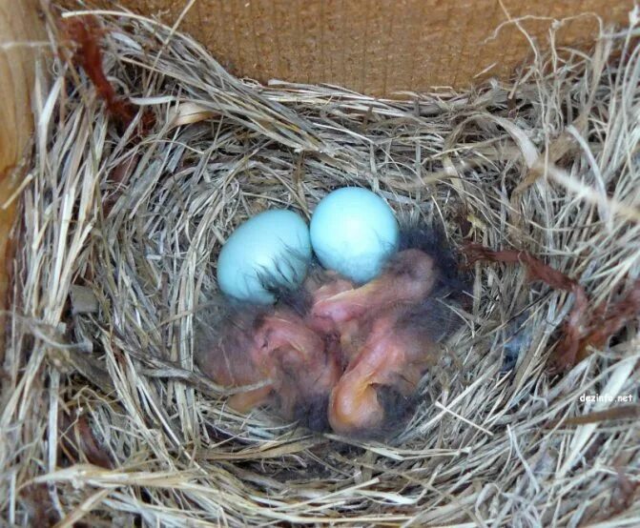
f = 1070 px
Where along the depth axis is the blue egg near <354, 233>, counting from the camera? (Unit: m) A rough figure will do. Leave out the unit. 0.19
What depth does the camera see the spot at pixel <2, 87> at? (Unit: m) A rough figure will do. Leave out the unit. 0.17
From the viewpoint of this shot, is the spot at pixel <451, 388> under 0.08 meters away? Nope.
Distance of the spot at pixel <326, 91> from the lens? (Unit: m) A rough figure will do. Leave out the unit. 0.20
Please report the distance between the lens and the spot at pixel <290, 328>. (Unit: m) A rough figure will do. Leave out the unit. 0.19
